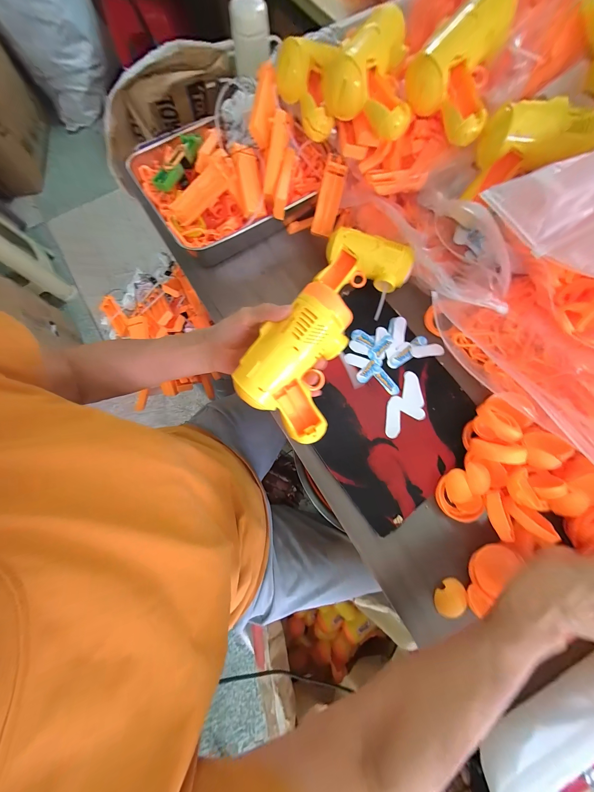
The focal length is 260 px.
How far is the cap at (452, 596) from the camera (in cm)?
30.8
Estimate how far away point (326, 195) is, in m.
0.403
